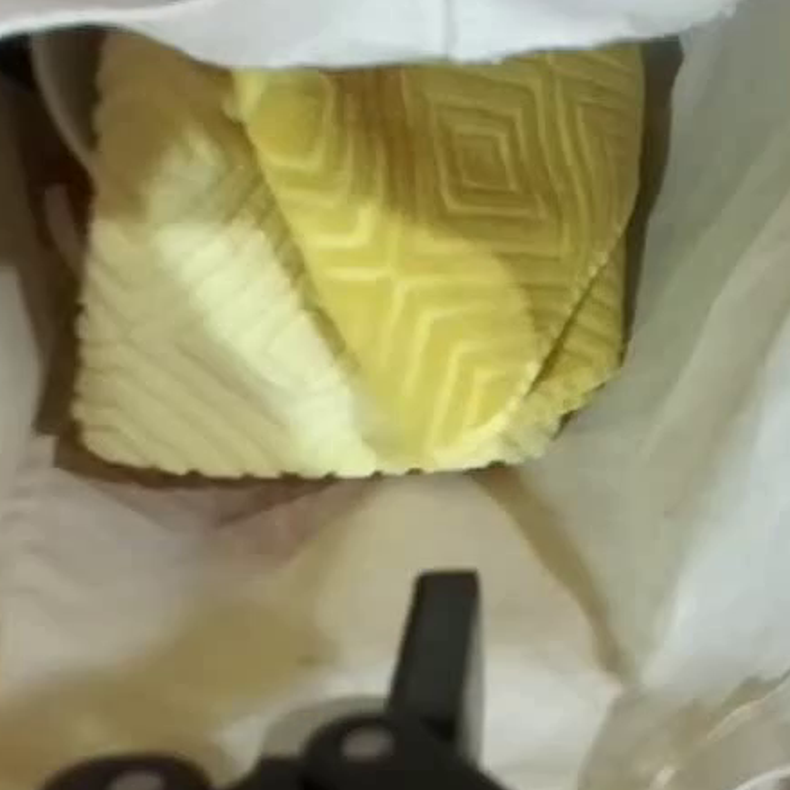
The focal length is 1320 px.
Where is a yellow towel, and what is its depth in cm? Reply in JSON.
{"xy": [357, 220], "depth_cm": 37.7}
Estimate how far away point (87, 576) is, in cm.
40.8
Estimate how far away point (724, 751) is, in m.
0.33
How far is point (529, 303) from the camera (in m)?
0.42
